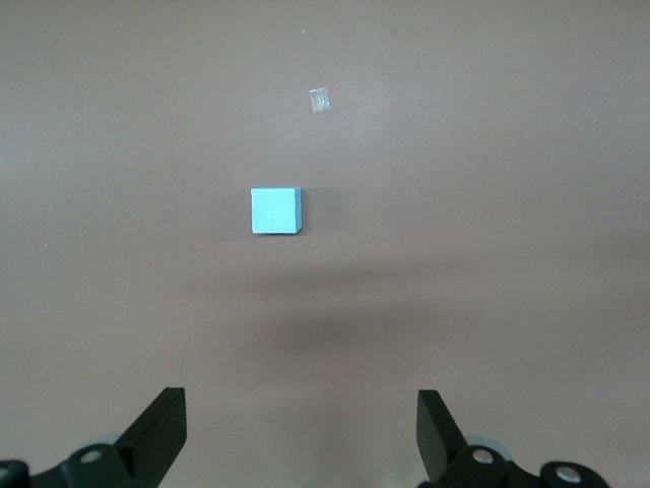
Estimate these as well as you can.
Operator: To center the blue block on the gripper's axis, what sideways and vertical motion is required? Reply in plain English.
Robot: Slide 61 mm to the left and 87 mm up.
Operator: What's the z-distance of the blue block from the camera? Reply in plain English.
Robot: Looks like 540 mm.
